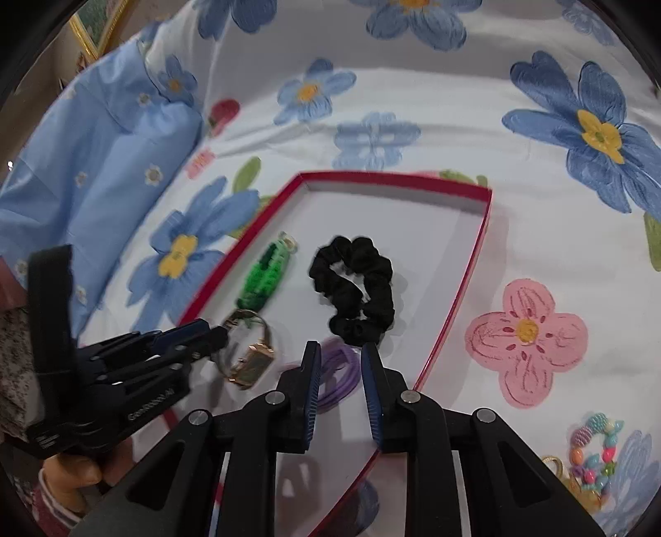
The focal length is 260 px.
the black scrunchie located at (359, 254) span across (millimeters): 44
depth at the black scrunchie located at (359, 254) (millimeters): 178
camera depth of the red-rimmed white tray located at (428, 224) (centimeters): 19.2
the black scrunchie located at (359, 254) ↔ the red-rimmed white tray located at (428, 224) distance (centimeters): 6.6
